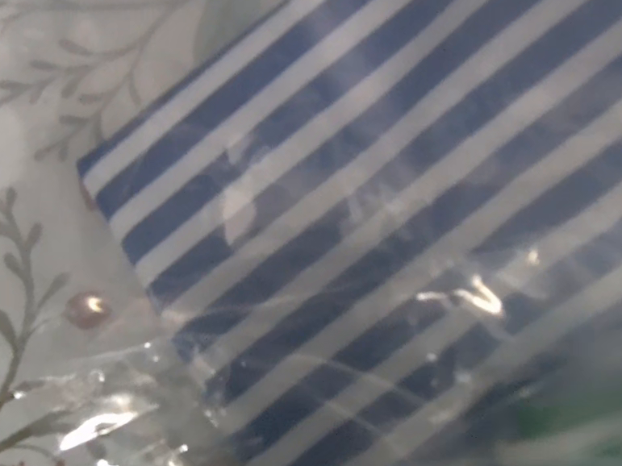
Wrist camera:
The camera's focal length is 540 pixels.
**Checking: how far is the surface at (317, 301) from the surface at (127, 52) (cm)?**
Around 6.1 cm, point to point.

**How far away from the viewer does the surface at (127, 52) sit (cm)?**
It's 10.8 cm away.

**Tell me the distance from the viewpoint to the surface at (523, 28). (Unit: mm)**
Approximately 101 mm.

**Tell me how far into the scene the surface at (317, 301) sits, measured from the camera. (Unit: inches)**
The camera is 3.9 in from the surface at (317, 301).

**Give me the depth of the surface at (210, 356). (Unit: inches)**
About 3.8 in from the camera.

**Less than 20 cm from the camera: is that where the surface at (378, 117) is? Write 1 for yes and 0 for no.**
1

